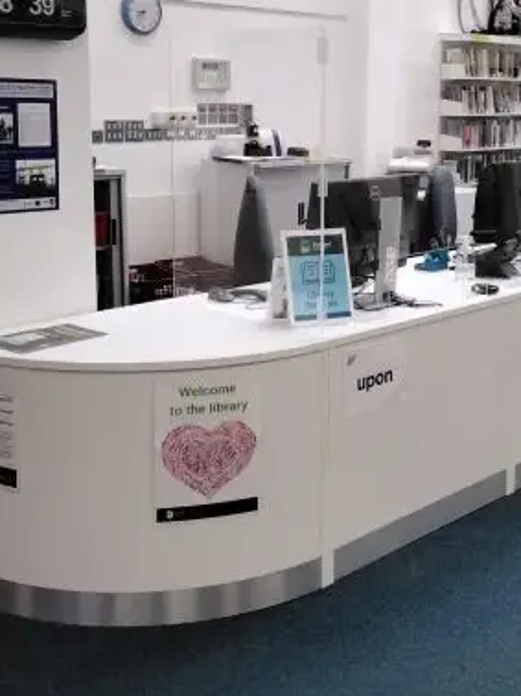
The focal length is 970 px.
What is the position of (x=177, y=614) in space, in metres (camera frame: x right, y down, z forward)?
(-0.24, 0.78, 2.97)

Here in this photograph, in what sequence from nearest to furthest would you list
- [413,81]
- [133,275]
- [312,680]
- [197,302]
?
[312,680] < [197,302] < [133,275] < [413,81]

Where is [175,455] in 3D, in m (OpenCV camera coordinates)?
(-0.24, 0.30, 2.84)

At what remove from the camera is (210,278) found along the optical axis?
16.3 feet

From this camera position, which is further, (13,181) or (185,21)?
(185,21)

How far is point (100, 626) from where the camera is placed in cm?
297

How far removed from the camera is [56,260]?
10.7ft

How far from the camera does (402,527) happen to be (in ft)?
11.1

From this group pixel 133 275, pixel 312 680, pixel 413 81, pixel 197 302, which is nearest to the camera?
pixel 312 680

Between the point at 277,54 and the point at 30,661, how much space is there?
457cm

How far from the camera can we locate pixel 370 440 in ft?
10.4

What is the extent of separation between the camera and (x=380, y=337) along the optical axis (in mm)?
3123

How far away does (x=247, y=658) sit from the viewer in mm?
2833

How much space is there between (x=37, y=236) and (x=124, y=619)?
1216mm

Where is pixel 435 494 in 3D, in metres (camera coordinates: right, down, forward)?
(0.62, 0.52, 3.46)

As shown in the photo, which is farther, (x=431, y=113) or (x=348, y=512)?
(x=431, y=113)

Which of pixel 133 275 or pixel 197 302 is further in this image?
pixel 133 275

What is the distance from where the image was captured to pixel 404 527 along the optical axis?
340 cm

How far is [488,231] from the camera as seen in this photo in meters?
4.01

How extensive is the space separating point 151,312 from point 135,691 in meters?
1.22

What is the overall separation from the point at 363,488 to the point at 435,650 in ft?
1.83

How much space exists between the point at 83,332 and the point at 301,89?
395 centimetres

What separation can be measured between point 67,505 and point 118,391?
0.37 metres
